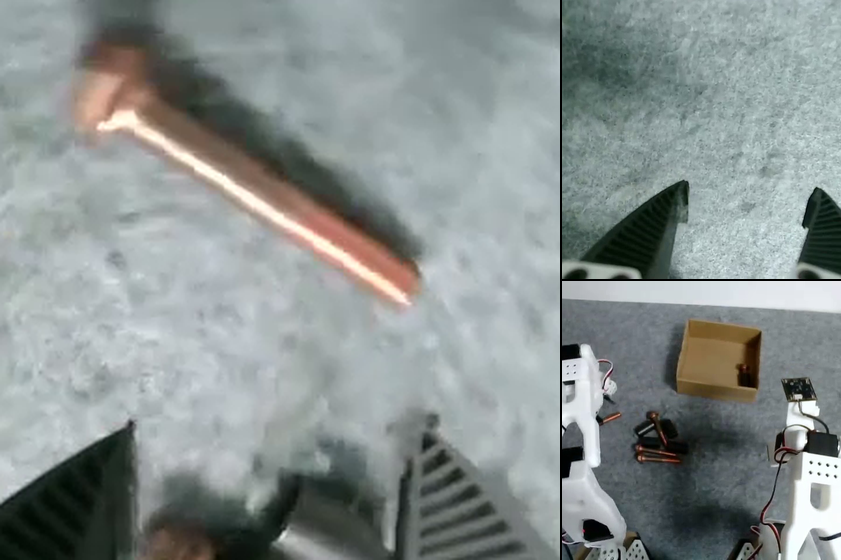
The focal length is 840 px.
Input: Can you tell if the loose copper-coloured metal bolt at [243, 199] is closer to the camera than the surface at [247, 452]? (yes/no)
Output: yes
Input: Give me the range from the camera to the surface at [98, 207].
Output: ~16.3 centimeters
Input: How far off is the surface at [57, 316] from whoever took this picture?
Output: ~17.2 centimeters
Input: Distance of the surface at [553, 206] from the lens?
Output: ~16.9 centimeters
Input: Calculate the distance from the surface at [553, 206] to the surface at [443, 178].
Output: ~2.2 centimeters
